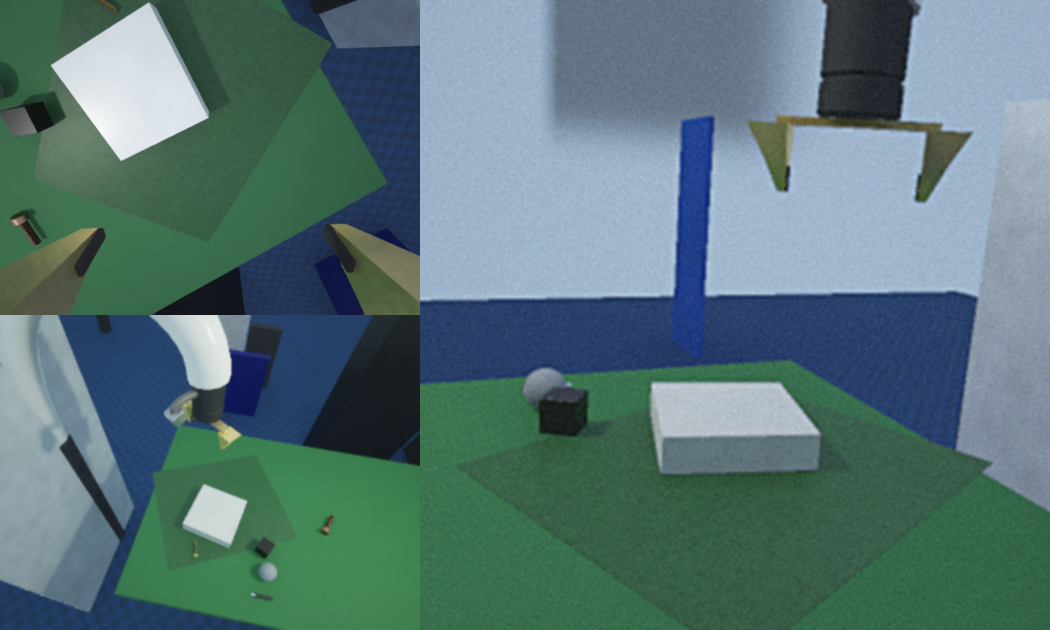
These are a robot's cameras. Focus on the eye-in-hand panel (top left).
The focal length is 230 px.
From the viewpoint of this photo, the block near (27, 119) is 0.27m away.
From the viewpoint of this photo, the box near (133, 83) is 0.25m away.
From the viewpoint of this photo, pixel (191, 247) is 0.40m away.
